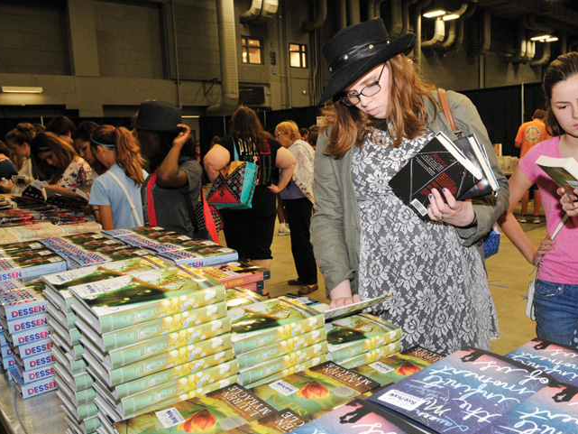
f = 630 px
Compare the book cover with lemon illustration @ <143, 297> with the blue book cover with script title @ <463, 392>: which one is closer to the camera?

The blue book cover with script title

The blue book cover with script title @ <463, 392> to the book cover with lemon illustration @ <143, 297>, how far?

Around 50.1 cm

